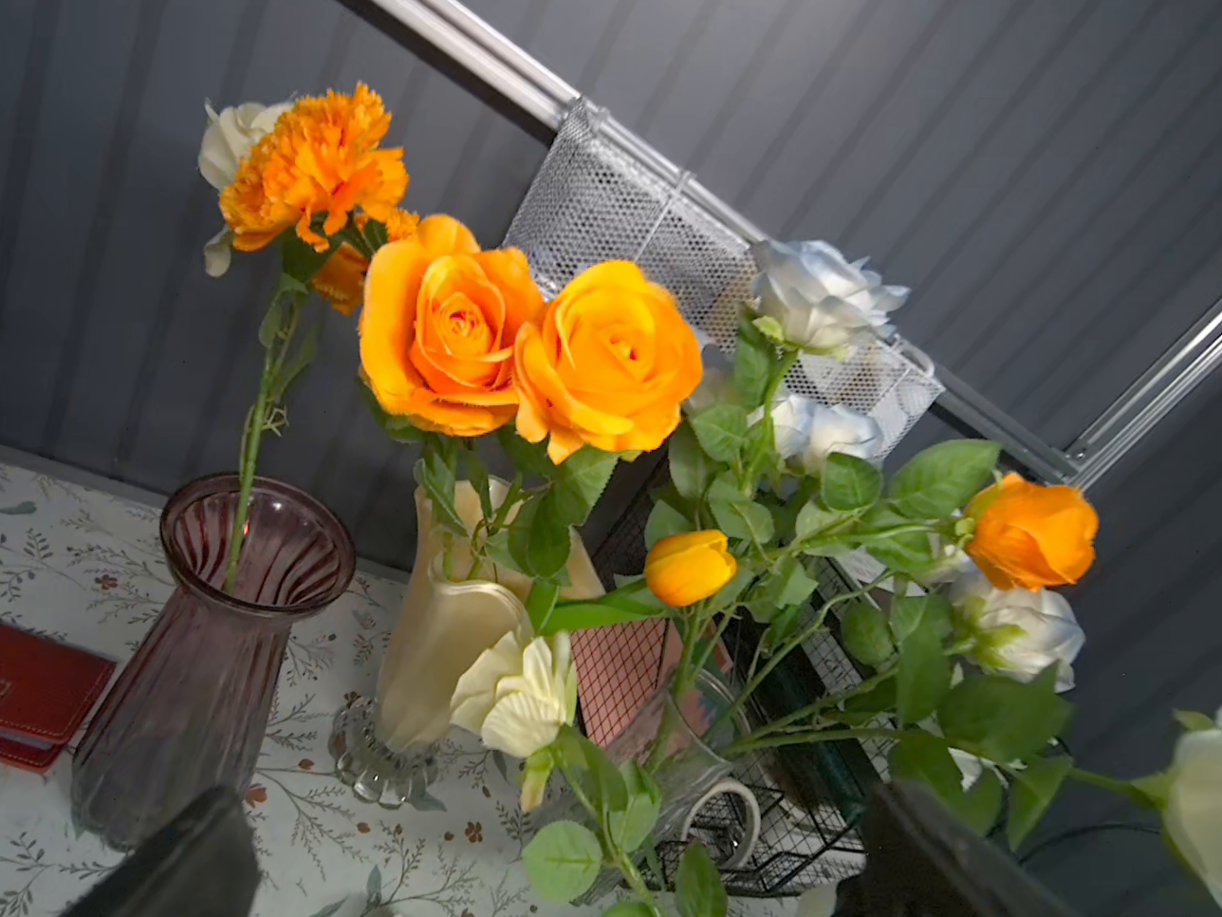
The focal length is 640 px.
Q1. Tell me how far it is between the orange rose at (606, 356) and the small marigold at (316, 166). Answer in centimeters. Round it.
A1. My estimate is 12 centimeters.

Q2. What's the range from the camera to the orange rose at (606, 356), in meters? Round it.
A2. The orange rose at (606, 356) sits about 0.23 meters away.

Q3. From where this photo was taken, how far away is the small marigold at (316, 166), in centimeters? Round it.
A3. 22 centimeters or so.

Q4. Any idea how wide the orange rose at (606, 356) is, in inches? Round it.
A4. Around 3 inches, I'd say.

